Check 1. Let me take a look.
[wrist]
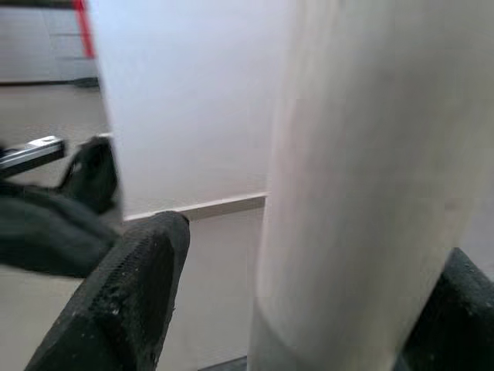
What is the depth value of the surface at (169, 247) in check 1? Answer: 84 millimeters
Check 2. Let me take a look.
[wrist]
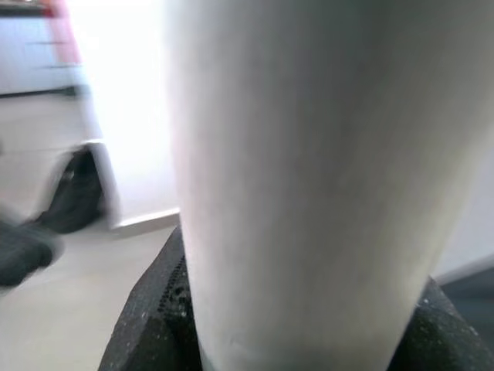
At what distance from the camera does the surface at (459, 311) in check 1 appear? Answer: 61 millimeters
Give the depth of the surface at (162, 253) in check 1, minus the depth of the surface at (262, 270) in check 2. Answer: 22 millimeters
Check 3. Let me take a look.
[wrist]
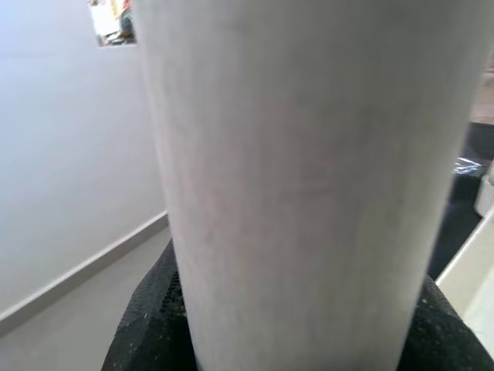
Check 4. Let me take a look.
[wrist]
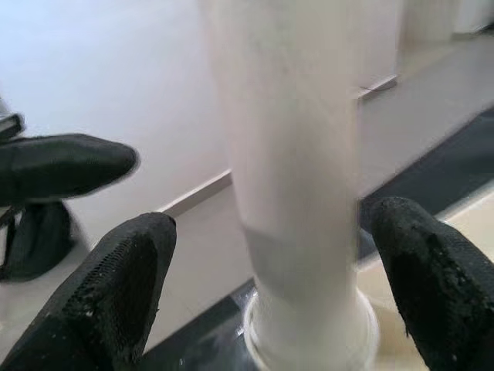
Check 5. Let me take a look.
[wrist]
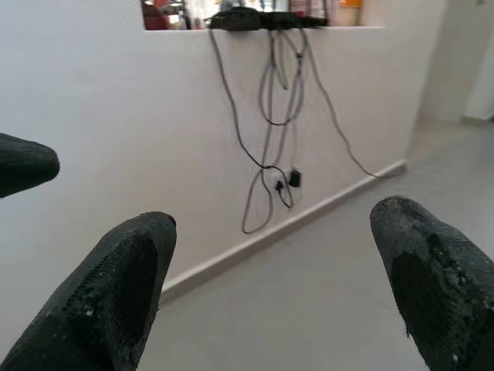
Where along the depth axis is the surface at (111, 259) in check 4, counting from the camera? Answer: 70 millimeters
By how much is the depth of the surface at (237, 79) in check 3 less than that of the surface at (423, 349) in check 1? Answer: 25 millimeters
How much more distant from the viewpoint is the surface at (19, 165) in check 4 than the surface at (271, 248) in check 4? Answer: 48 millimeters
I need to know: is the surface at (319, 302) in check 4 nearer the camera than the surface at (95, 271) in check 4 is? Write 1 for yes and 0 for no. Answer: 0
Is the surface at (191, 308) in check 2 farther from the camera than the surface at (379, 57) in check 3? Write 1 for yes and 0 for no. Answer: 1
